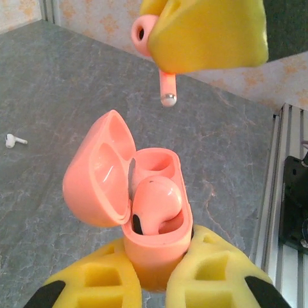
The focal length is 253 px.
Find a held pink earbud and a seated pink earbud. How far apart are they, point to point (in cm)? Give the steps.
Held pink earbud: at (167, 83), depth: about 8.9 cm
Seated pink earbud: at (156, 200), depth: about 7.3 cm
Offset across the image: about 3.9 cm
Depth offset = 8.9 - 7.3 = 1.6 cm
Distance = sqrt(offset across the image^2 + depth offset^2) = sqrt(3.9^2 + 1.6^2) = 4.2 cm
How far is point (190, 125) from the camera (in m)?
0.52
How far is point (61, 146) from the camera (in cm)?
42.2
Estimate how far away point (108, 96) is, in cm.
53.9
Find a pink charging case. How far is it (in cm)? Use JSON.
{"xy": [156, 231], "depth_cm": 7.4}
